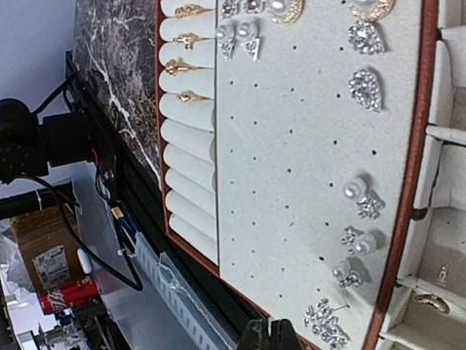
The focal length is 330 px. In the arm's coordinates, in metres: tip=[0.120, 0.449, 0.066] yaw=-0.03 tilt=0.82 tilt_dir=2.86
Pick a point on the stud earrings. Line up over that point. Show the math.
Stud earrings: at (365, 90)
Going straight down, the gripper lands at: (330, 290)
Offset right in the image ~ 0.010 m
Offset up in the image ~ 0.071 m
Image right, in the arm's axes = (cos(yaw), sin(yaw)) = (cos(-0.03), sin(-0.03)) = (1.000, -0.030)
Image up, in the arm's axes = (-sin(yaw), cos(yaw)) = (0.030, 1.000)
Move = offset right * image right + offset up * image up = 0.010 * (1.000, -0.030) + 0.071 * (0.030, 1.000) = (0.012, 0.071) m
Goal = tip + move = (0.120, 0.449) + (0.012, 0.071) = (0.132, 0.520) m
Length of the move = sqrt(0.012**2 + 0.071**2) = 0.072 m
Lined up before moving (within 0.02 m)? 0.072 >= 0.02, so no
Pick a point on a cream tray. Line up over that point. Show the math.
Cream tray: at (287, 153)
Going straight down, the gripper lands at: (330, 290)
Offset right in the image ~ -0.022 m
Offset up in the image ~ 0.047 m
Image right, in the arm's axes = (cos(yaw), sin(yaw)) = (cos(-0.03), sin(-0.03)) = (1.000, -0.030)
Image up, in the arm's axes = (-sin(yaw), cos(yaw)) = (0.030, 1.000)
Move = offset right * image right + offset up * image up = -0.022 * (1.000, -0.030) + 0.047 * (0.030, 1.000) = (-0.021, 0.048) m
Goal = tip + move = (0.120, 0.449) + (-0.021, 0.048) = (0.099, 0.497) m
Length of the move = sqrt((-0.021)**2 + 0.048**2) = 0.052 m
Lined up before moving (within 0.02 m)? 0.052 >= 0.02, so no
